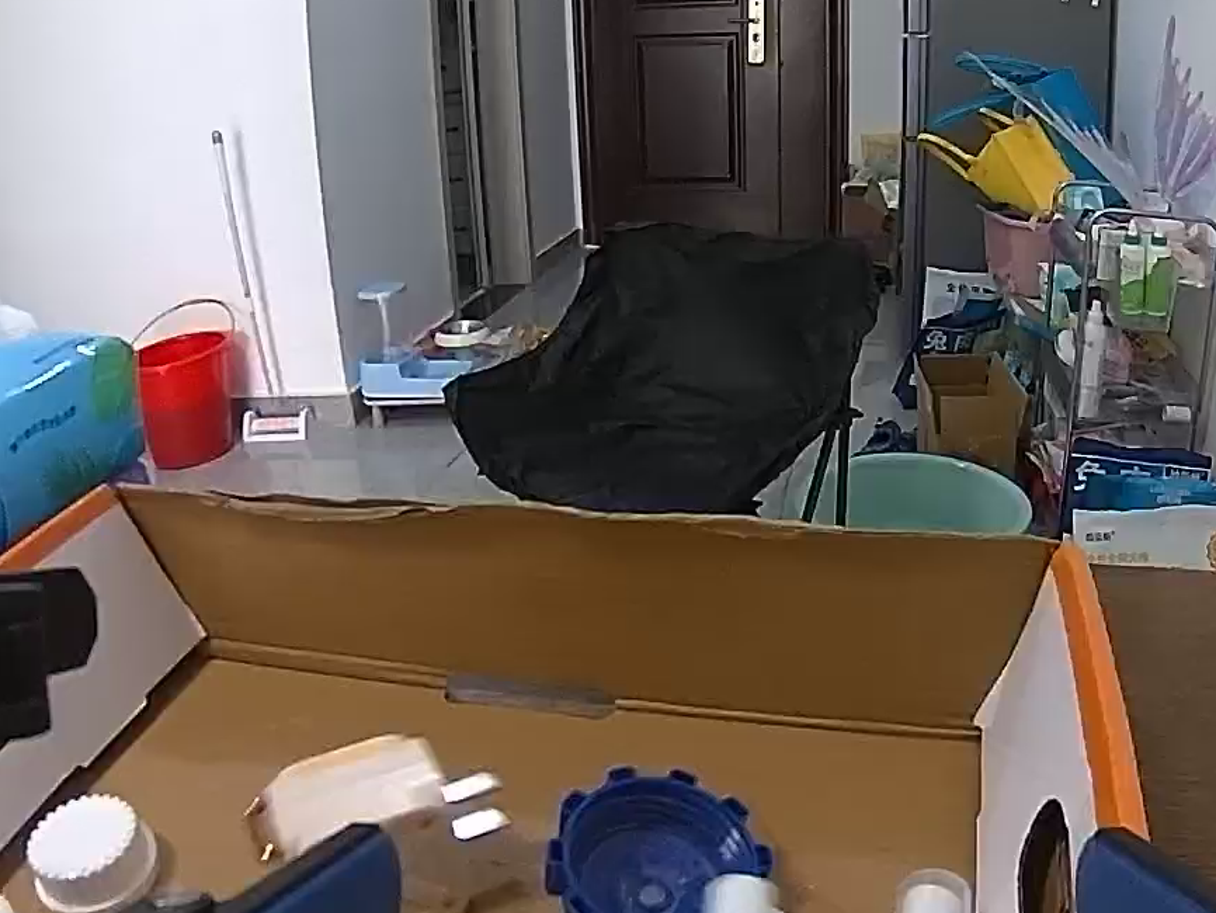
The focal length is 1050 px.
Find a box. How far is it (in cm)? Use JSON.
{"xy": [968, 395], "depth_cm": 213.8}
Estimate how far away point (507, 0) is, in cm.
336.3
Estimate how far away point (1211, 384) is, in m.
1.73
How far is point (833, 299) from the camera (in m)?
1.46
